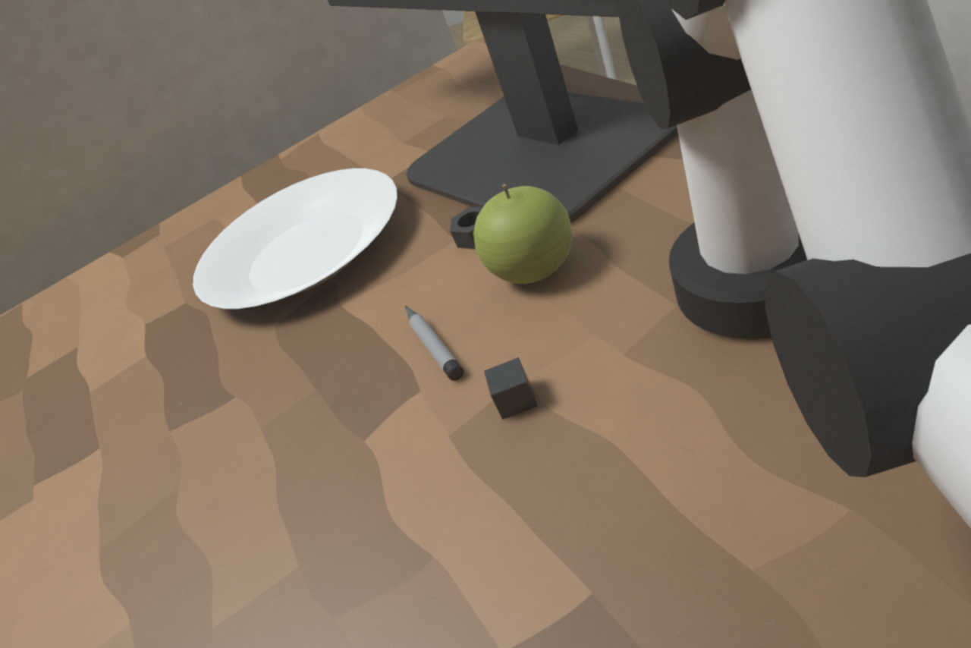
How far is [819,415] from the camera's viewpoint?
23.6cm

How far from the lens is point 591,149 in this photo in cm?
59.4

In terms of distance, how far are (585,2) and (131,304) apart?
0.50 m

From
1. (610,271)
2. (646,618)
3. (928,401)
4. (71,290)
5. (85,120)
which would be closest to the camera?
(928,401)

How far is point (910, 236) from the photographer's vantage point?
0.661ft

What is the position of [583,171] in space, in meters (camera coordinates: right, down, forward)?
(0.079, -0.122, 0.574)

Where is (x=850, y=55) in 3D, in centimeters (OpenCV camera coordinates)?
(10.3, -7.6, 20.3)

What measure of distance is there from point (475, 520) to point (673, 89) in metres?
0.23

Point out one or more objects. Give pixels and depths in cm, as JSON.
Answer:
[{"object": "monitor", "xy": [538, 114], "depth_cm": 61.2}, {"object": "marker", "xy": [435, 345], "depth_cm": 47.4}]

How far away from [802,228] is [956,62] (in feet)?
2.31

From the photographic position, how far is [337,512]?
41.1cm

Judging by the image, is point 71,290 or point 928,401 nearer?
point 928,401

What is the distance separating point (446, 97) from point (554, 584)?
2.004 ft

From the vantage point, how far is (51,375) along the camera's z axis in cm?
64.4

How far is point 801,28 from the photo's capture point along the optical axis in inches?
8.22

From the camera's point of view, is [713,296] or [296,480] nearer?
[713,296]

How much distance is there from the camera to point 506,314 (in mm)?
491

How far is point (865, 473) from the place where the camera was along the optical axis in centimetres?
21.2
